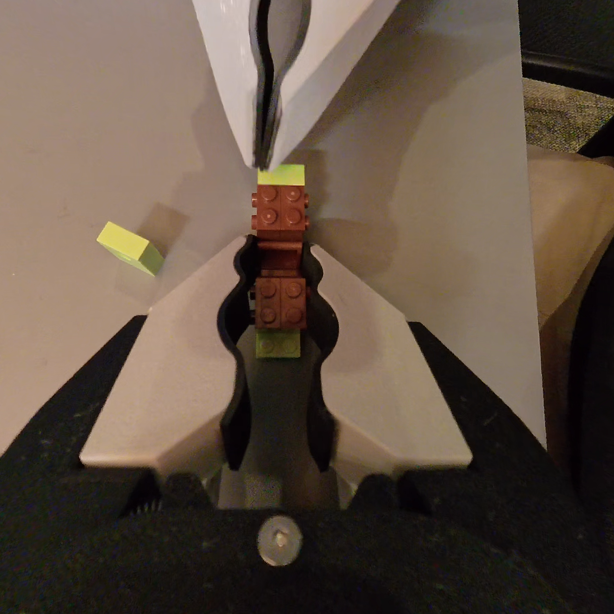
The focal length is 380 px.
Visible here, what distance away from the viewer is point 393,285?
0.517 ft

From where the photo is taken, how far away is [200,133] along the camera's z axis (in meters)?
0.157

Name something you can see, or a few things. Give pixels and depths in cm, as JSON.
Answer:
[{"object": "loose lime brick", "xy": [129, 248], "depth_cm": 12.3}, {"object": "grey table", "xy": [32, 78], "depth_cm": 15.0}, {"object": "small brown brick assembly", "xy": [281, 213], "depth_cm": 12.2}]

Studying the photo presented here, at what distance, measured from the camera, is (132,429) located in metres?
0.068

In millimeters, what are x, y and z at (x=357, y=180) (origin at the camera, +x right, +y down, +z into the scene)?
(22, -56, 163)

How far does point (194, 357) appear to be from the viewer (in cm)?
8.4

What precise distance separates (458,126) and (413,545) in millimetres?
177

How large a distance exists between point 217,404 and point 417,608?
4.3 centimetres

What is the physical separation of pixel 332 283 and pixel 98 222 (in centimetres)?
10.1

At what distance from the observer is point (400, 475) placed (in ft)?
0.217

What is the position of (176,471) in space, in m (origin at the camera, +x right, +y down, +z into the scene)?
(-0.022, 0.028, 0.064)

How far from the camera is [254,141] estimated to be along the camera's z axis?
0.337 ft

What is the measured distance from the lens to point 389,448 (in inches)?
2.69

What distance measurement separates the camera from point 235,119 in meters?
0.099

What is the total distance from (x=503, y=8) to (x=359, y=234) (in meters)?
0.148
